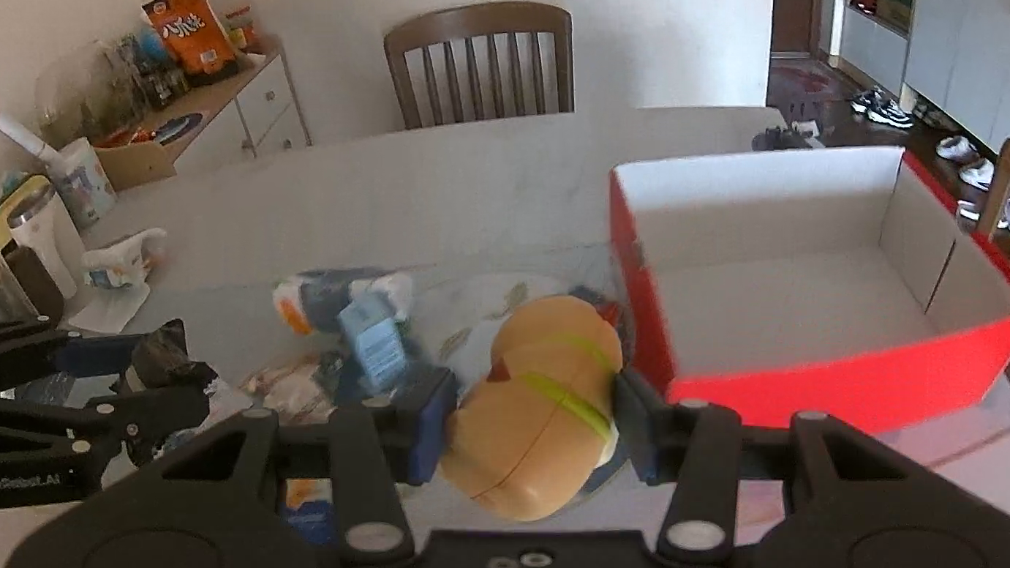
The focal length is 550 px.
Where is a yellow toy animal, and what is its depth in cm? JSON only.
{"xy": [531, 431], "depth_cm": 12.1}
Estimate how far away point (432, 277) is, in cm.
50.3
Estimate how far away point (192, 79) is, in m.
1.05
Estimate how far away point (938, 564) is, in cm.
4.2
